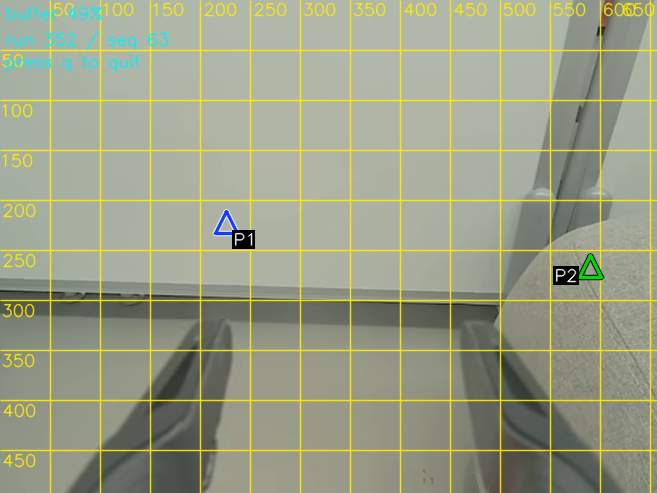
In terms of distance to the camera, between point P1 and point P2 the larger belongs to point P1.
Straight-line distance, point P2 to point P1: 46.3cm.
